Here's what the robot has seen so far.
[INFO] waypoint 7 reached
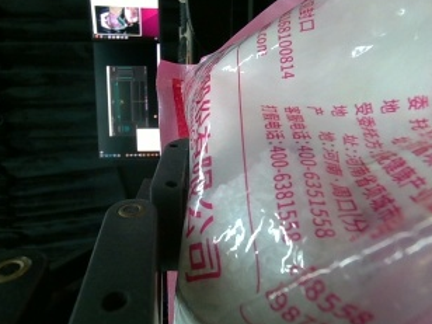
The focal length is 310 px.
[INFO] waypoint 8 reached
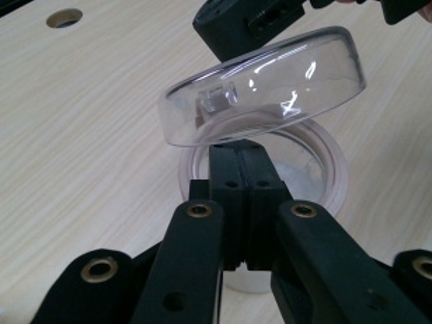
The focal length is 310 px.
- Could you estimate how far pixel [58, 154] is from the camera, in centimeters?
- Roughly 28cm.
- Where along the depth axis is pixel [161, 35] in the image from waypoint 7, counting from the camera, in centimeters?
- Maybe 216cm.
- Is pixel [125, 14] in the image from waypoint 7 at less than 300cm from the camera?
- yes
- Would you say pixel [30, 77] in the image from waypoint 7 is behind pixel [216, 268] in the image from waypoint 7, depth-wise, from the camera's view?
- yes
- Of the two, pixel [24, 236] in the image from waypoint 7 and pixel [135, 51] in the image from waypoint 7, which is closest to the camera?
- Pixel [135, 51] in the image from waypoint 7 is closest.
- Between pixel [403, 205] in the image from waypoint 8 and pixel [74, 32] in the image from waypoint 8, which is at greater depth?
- I'd go with pixel [74, 32] in the image from waypoint 8.
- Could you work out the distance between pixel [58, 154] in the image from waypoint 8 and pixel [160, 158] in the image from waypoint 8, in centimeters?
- Roughly 10cm in a straight line.
